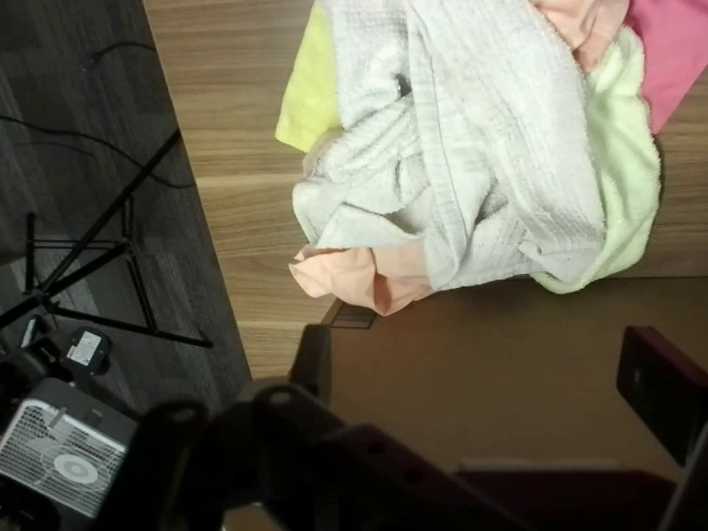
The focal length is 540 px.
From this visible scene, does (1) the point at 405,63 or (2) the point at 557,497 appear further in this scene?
(1) the point at 405,63

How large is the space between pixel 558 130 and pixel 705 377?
251 millimetres

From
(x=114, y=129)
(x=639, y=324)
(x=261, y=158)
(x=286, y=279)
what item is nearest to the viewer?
(x=639, y=324)

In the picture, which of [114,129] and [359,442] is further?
[114,129]

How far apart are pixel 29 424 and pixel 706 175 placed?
199.6cm

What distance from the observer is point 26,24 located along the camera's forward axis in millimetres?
1360

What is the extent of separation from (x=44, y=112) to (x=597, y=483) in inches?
65.78

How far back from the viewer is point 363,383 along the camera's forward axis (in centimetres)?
38.3

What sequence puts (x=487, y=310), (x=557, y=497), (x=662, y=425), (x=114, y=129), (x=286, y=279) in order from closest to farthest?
1. (x=557, y=497)
2. (x=662, y=425)
3. (x=487, y=310)
4. (x=286, y=279)
5. (x=114, y=129)

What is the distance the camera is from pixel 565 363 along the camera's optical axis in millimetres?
363

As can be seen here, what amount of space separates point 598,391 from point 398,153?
202 millimetres

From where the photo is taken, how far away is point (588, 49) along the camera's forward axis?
32.6cm

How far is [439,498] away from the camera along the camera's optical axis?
7.8 centimetres

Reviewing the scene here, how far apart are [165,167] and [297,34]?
1.07 m

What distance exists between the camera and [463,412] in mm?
337

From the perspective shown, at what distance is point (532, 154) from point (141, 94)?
1.23m

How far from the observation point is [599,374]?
13.66 inches

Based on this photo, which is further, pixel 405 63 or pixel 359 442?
pixel 405 63

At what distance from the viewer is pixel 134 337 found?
173.9 cm

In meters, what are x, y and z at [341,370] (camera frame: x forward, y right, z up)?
(0.402, -0.009, -0.078)

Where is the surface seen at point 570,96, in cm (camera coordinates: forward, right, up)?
(33.0, 13.4, 10.5)

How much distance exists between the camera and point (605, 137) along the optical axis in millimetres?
382

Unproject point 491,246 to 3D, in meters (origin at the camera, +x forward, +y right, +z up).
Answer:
(0.393, 0.101, 0.014)
